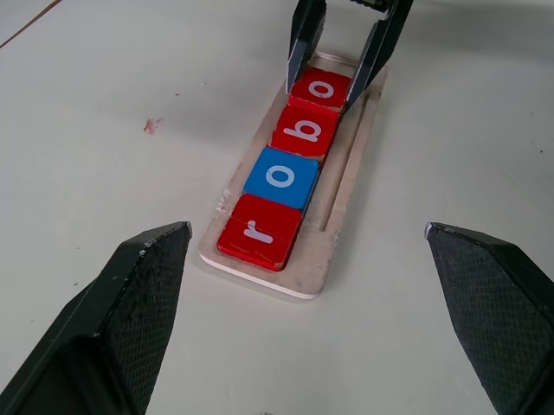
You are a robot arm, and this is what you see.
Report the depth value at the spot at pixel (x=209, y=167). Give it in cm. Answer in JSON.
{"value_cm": 18.4}
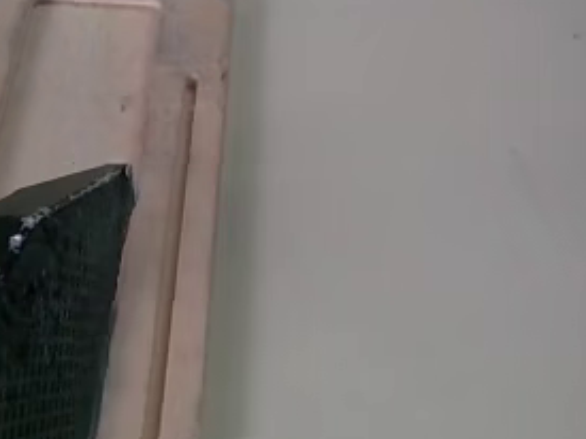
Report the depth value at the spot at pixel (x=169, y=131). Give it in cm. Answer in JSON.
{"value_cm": 19.5}
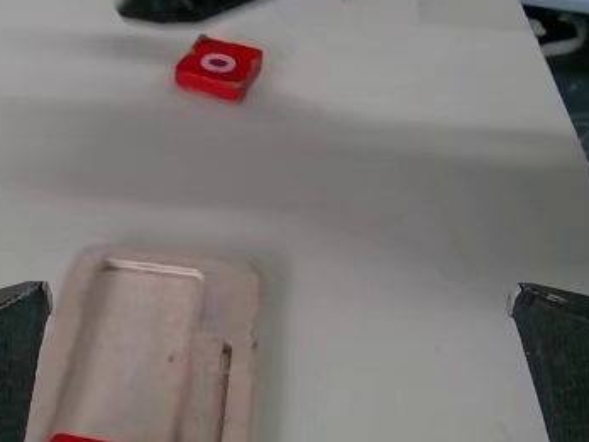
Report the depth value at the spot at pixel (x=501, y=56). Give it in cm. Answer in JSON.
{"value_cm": 33.0}
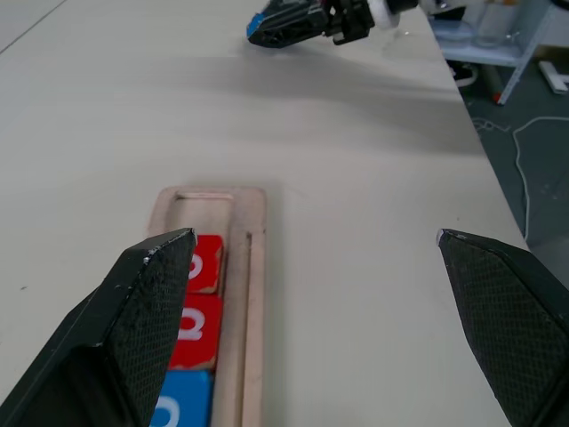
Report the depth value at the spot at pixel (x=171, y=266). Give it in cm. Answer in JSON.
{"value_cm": 8.1}
